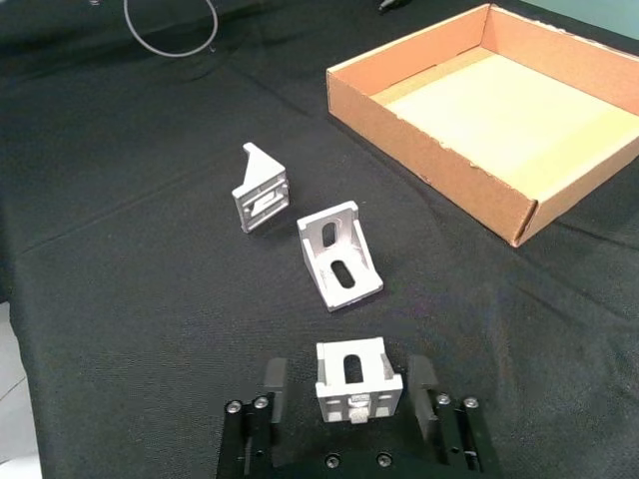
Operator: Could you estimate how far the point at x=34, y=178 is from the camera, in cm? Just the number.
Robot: 32.0
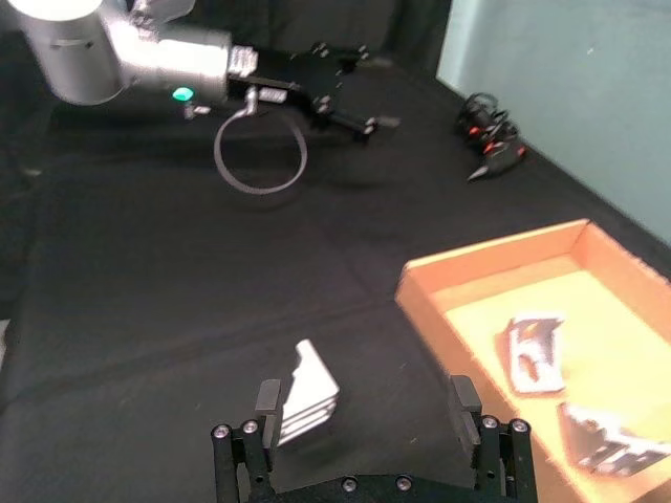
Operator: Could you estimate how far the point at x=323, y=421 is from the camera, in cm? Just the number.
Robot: 25.6
